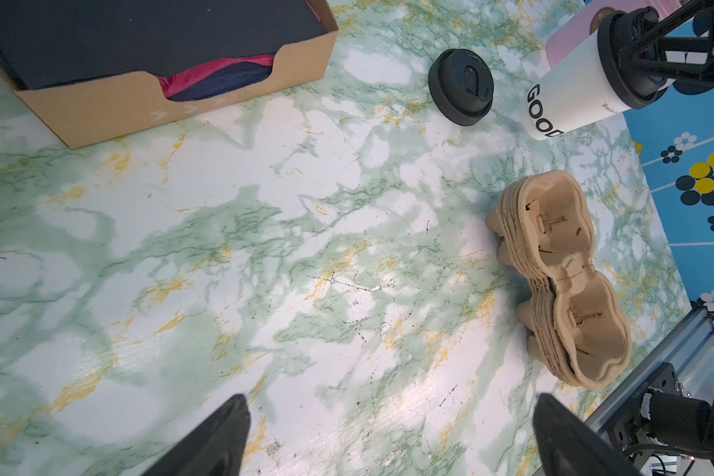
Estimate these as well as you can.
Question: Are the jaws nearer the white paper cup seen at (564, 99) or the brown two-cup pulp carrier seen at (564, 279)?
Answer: brown two-cup pulp carrier

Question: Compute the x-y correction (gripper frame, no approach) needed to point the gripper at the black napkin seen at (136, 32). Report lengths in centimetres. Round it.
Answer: 16 to the left, 12 up

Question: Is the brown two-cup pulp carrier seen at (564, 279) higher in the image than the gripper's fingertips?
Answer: Yes.

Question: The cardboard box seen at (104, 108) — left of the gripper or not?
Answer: Yes.

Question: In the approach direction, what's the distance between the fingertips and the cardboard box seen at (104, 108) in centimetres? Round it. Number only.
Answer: 14

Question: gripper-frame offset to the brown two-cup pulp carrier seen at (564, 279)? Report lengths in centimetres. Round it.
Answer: 19 to the right, 8 down, 20 forward

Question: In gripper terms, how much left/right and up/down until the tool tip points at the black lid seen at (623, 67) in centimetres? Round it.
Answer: 21 to the right, 10 up

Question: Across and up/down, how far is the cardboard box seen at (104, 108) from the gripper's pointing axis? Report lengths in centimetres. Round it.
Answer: 18 to the left, 8 up

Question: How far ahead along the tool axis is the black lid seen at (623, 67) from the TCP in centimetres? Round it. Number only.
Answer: 24

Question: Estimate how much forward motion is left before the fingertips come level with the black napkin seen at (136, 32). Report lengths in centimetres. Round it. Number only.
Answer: 16

